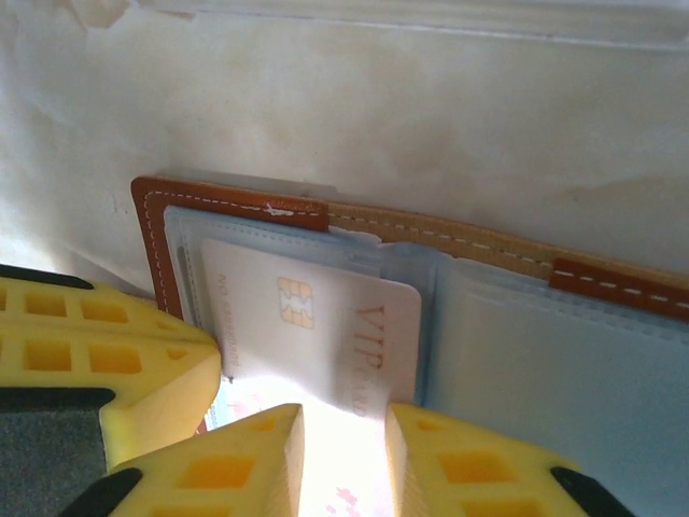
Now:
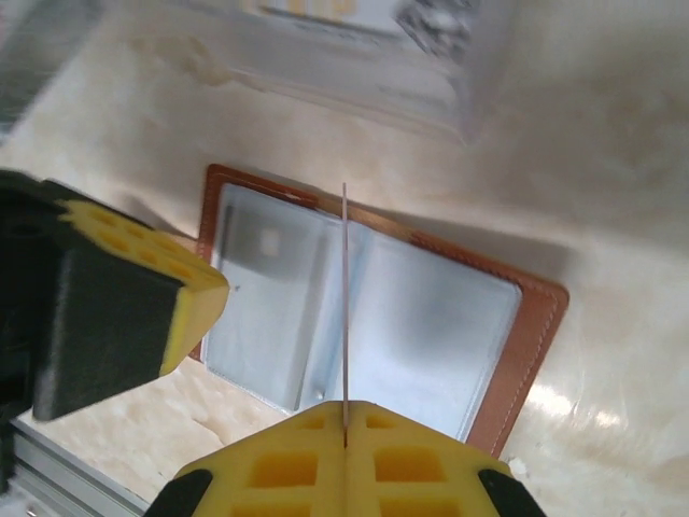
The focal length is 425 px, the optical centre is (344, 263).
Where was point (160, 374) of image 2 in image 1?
moved
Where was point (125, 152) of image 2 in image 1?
[28, 167]
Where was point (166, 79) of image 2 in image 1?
[34, 30]
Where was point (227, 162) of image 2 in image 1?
[165, 165]
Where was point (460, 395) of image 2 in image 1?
out of view
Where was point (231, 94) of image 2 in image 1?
[137, 34]
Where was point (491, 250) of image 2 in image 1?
out of view
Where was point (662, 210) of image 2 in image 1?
out of view
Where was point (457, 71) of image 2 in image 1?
out of view
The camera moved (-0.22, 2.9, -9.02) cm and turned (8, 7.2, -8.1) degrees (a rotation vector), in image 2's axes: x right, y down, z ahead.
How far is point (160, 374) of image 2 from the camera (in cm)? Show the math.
In image 1: it moved, so can't triangulate
Depth by eye ≈ 14.2 cm
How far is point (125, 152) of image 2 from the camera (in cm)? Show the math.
In image 1: (28, 167)
Lens distortion: small
Without the rotation = (28, 167) rotated by (-8, -7.2, 8.1) degrees = (-37, 170)
Disparity in x = -37 - 125 = -162 px
Pixels from centre = -37 - 344 = -381 px
Depth = (focal length * move right - pixels from centre * move ahead) / disparity = (425 * (-0.22) - (-381) * (-9.02)) / (-162) = (-93.5 - 3436.62) / (-162) = -3530.12 / (-162) = 21.8 cm
